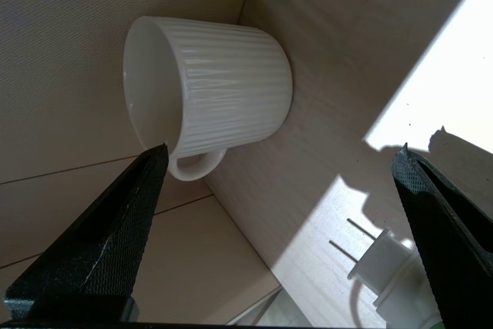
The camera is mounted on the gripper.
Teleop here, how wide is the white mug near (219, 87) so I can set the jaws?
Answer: 12.0 centimeters
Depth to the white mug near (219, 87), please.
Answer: 17.8 centimeters
